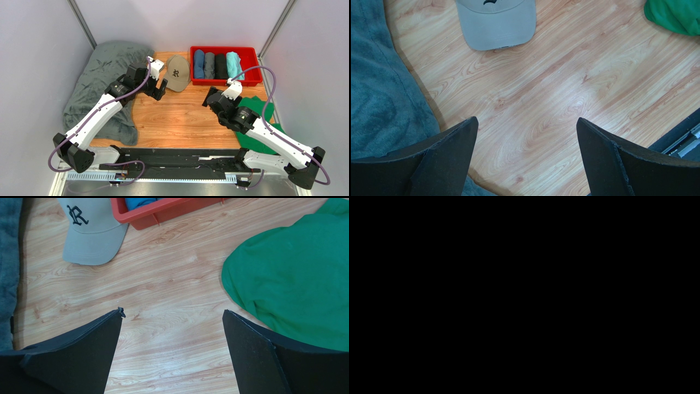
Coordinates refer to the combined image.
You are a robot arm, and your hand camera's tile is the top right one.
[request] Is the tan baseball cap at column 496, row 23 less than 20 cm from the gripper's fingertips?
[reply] No.
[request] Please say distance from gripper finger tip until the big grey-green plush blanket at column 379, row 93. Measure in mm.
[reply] 296
